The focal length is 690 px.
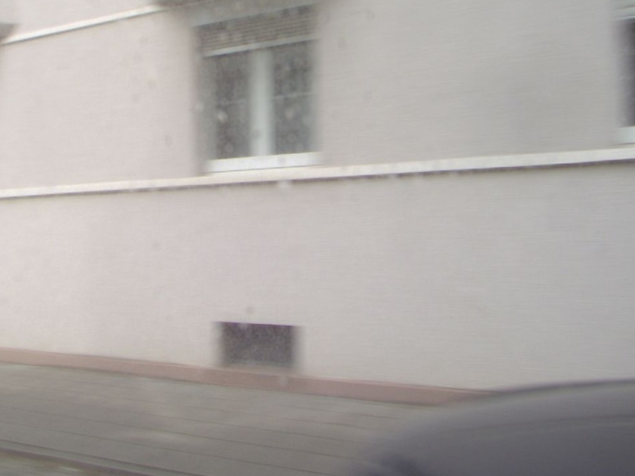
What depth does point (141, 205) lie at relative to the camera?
654 cm

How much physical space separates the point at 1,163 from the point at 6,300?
1.45 metres

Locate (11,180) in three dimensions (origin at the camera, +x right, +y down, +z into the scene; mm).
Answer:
(-3344, -610, 7175)

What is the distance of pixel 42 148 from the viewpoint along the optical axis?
7.02m

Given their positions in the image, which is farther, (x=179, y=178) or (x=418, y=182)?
(x=179, y=178)

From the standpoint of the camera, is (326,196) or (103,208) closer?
(326,196)

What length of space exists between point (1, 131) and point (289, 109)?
10.7 ft

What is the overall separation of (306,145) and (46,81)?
288cm

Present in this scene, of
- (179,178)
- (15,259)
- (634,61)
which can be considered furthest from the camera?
(15,259)

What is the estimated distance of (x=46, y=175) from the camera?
701 cm

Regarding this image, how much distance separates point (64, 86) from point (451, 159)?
4.00 metres

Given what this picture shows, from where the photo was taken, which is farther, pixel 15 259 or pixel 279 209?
pixel 15 259

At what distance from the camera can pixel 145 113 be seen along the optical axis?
6494 mm

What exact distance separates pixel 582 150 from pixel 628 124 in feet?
1.27

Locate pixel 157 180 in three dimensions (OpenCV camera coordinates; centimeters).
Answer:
(-154, -53, 647)

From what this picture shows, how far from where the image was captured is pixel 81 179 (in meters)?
6.81

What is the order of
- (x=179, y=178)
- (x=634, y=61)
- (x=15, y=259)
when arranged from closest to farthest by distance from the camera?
(x=634, y=61) → (x=179, y=178) → (x=15, y=259)

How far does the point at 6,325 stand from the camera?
7206mm

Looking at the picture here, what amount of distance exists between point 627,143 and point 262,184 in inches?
109

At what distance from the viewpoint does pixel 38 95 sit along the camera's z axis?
7.02 m

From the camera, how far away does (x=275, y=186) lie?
6.03 meters

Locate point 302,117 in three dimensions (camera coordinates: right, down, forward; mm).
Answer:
(-164, -1094, 6563)

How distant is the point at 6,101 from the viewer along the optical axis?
23.6ft
